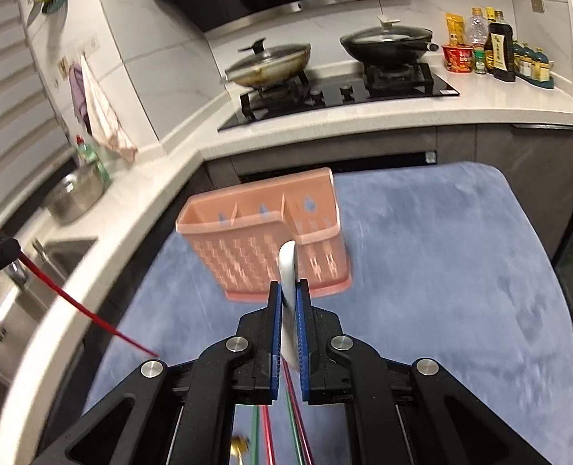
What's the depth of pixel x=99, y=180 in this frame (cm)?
The depth is 75.3 cm.
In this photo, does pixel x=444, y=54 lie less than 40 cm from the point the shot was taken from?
no
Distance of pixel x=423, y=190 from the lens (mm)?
I'd estimate 439 mm.
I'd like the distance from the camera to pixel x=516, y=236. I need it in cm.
The camera is 30.7 cm from pixel x=516, y=236.
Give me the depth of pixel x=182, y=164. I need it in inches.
Its depth is about 28.1 in.
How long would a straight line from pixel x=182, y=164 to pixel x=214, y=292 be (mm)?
I'd say 445 mm.
